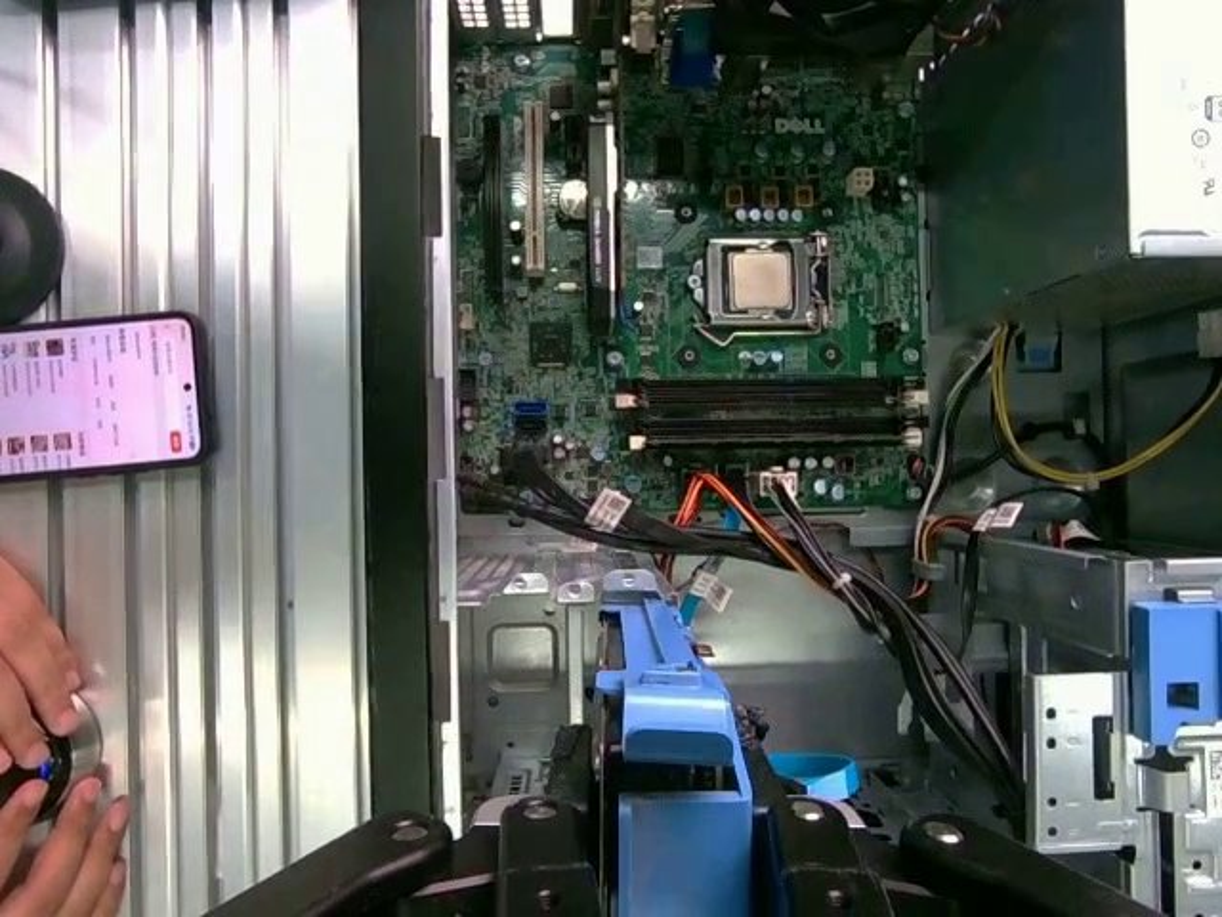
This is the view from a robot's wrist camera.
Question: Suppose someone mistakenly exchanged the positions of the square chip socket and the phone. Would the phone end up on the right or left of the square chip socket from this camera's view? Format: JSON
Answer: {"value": "right"}

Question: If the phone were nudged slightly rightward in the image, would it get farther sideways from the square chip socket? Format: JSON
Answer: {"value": "no"}

